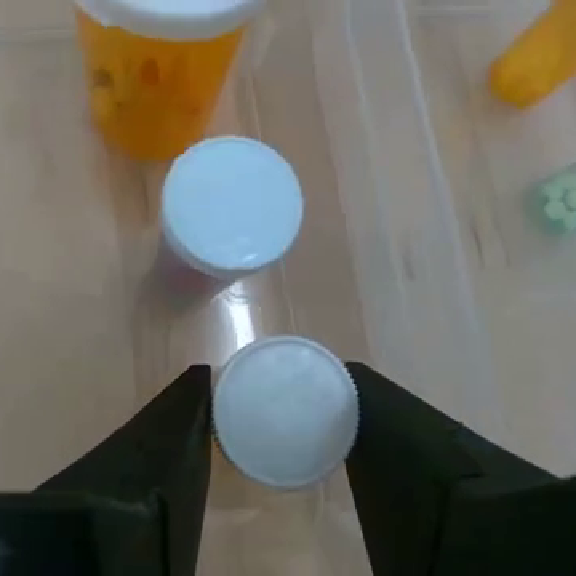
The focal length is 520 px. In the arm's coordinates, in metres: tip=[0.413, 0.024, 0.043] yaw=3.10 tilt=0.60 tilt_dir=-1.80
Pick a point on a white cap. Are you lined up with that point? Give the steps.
White cap: pixel (285, 412)
Spot straight below the gripper: (262, 378)
Gap right in the picture: about 0.000 m
Gap up in the picture: about -0.007 m
Picture right, in the arm's axes = (cos(yaw), sin(yaw)) = (cos(3.10), sin(3.10)) = (-0.999, 0.042)
Picture up, in the arm's axes = (-sin(yaw), cos(yaw)) = (-0.042, -0.999)
Move = gap right * picture right + gap up * picture up = 0.000 * (-0.999, 0.042) + (-0.007) * (-0.042, -0.999) = (0.000, 0.007) m
New position = tip + move = (0.413, 0.024) + (0.000, 0.007) = (0.413, 0.031) m
Distance to move = sqrt(0.000^2 + 0.007^2) = 0.007 m
Lined up (within 0.02 m)? 0.007 < 0.02, so yes
